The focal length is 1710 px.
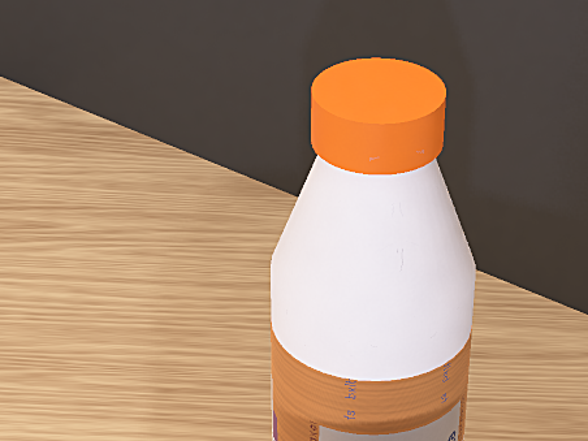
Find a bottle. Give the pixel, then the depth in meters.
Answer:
(370, 311), 0.385 meters

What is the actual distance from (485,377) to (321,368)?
15.8cm

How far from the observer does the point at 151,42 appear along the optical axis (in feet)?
2.113

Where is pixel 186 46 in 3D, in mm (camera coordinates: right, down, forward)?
(-40, -65, 633)

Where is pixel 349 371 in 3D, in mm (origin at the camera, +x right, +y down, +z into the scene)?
(13, 35, 394)

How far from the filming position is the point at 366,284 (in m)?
0.384

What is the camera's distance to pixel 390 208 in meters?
0.380

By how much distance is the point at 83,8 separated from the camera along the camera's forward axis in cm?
65.9

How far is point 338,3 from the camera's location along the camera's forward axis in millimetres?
578

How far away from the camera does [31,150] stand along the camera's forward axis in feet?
2.169

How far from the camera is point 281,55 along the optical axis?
1.986 ft

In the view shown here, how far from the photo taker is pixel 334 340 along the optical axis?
0.391m
